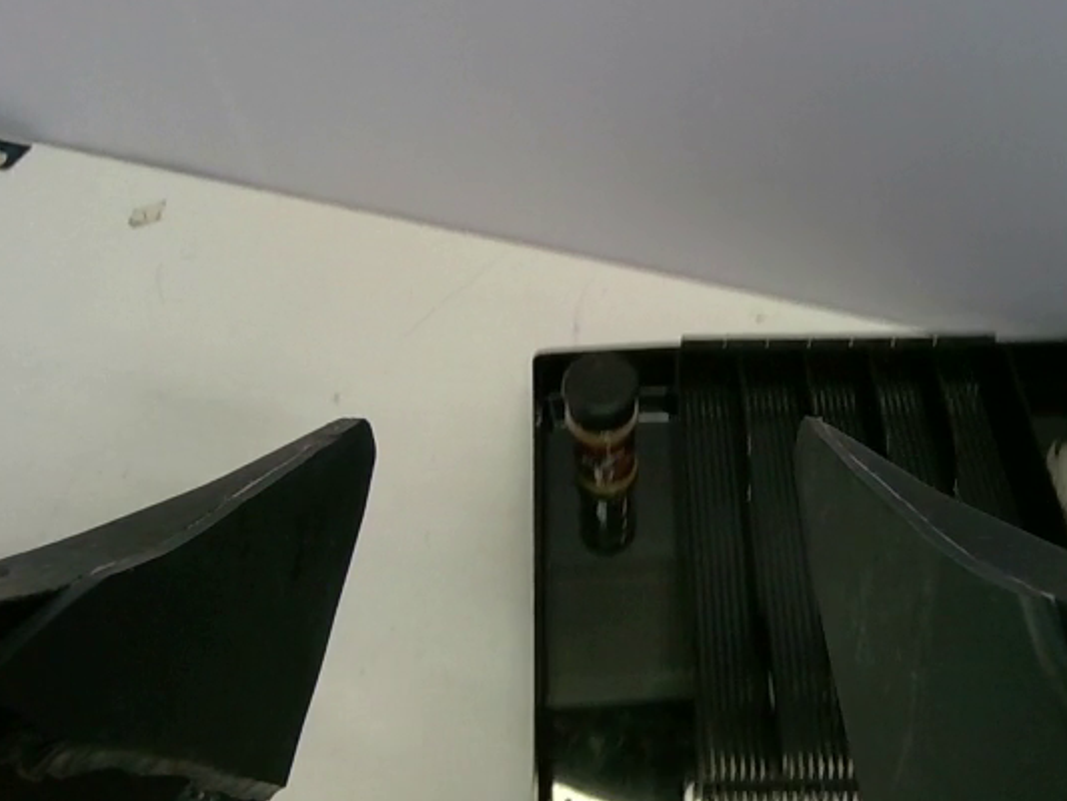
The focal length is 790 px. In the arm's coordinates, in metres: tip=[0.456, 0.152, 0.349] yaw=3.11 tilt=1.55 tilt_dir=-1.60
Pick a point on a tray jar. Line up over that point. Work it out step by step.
Tray jar: pixel (605, 465)
Where the gripper would land: (622, 766)
Error right in the picture ≈ -0.010 m
Error up in the picture ≈ 0.150 m
Picture right, in the arm's axes = (cos(yaw), sin(yaw)) = (cos(3.11), sin(3.11)) = (-1.000, 0.032)
Picture up, in the arm's axes = (-sin(yaw), cos(yaw)) = (-0.032, -1.000)
Move = error right · picture right + error up · picture up = -0.010 · (-1.000, 0.032) + 0.150 · (-0.032, -1.000) = (0.005, -0.150) m
Target = tip + move = (0.456, 0.152) + (0.005, -0.150) = (0.461, 0.002) m
Length of the move = √(0.005² + (-0.150)²) = 0.150 m
Lined up before the move (within 0.02 m)? 0.150 ≥ 0.02, so no
